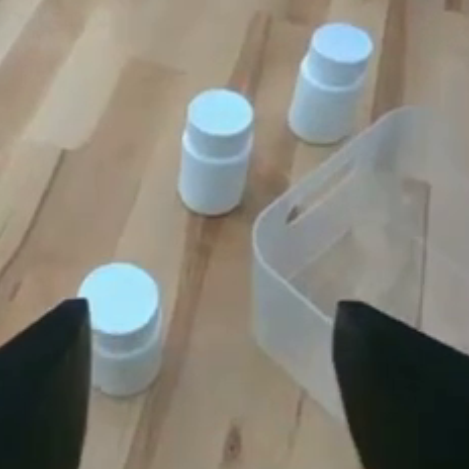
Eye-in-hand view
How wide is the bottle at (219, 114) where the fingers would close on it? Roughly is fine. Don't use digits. thirty-eight millimetres
